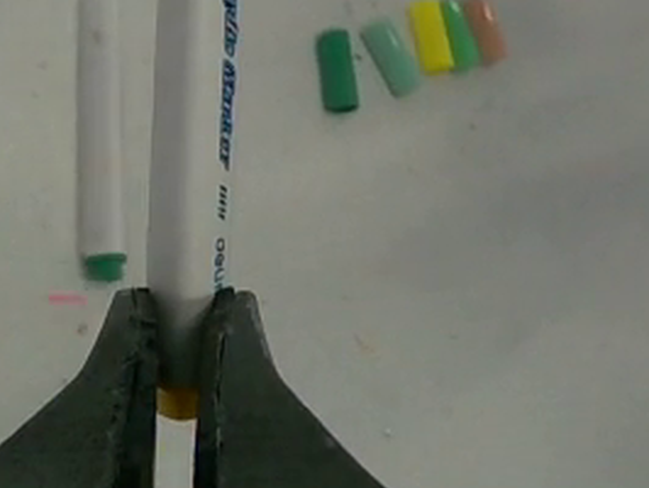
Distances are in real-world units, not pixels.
Pixel (537, 269) lies at a distance from pixel (647, 376) of about 8.5 cm.
Pixel (276, 469) lies at a distance from pixel (579, 128) of about 40.5 cm.
Pixel (574, 240) lies at a distance from pixel (111, 418) of about 37.3 cm.
The range from the camera to pixel (276, 469) is 8.0 cm.
